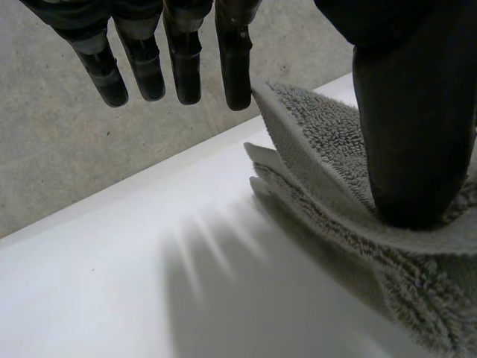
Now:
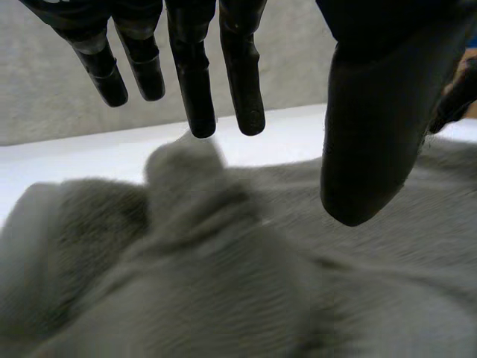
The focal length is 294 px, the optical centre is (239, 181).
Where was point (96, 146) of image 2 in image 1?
[218, 148]
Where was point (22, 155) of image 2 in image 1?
[162, 172]
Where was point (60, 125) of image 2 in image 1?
[178, 140]
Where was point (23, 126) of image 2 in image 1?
[151, 149]
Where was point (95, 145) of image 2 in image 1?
[216, 147]
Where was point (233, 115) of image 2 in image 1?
[327, 83]
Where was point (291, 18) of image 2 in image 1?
out of view
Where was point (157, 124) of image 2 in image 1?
[258, 114]
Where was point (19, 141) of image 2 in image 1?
[151, 163]
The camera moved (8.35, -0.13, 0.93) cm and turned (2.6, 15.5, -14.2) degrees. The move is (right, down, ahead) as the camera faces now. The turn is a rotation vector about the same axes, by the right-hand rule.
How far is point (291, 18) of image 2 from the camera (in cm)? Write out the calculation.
Match in image 1: out of view, so can't triangulate
Estimated depth ~ 77.9 cm
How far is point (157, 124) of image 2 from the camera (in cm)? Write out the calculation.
Match in image 1: (258, 114)
Lens distortion: small
Without the rotation = (258, 114) rotated by (-2.6, -15.5, 14.2) degrees = (193, 124)
Disparity in x = 193 - 157 = 36 px
Pixels from centre = 193 - 239 = -46 px
Depth = (focal length * move right - pixels from centre * move ahead) / disparity = (294 * 8.35 - (-46) * 0.93) / 36 = (2454.9 - (-42.78)) / 36 = 2497.68 / 36 = 69.4 cm
